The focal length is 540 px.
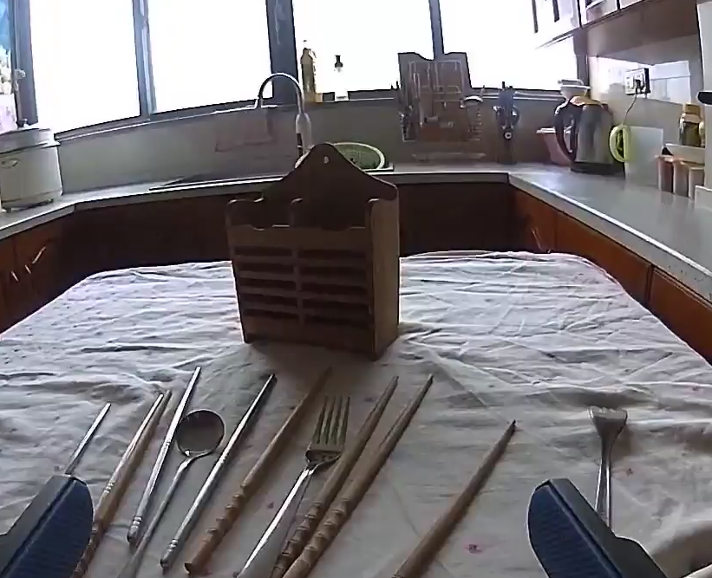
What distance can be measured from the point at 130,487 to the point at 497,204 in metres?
1.43

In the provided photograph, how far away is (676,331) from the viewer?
0.59 meters

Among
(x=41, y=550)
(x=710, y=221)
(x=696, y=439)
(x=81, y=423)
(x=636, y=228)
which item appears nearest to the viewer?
(x=41, y=550)

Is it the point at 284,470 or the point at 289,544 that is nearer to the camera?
the point at 289,544

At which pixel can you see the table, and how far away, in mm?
(686,512), 240 mm

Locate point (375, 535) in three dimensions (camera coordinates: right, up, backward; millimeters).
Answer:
(12, -128, -258)

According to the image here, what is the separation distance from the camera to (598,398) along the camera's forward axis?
376 mm

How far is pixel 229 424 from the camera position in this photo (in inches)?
14.65

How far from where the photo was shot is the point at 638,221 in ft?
2.59

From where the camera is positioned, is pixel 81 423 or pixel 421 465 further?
pixel 81 423

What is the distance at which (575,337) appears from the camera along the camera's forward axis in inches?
19.16

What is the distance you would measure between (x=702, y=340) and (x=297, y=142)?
1.80 meters

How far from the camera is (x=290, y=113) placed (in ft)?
6.76

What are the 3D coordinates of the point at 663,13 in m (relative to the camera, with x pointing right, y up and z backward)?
(0.793, 0.707, -1.061)

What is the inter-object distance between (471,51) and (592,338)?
2.01m

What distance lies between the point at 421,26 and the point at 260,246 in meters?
2.02

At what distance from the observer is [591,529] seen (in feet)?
0.27

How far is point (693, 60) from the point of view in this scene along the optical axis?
123.3 centimetres
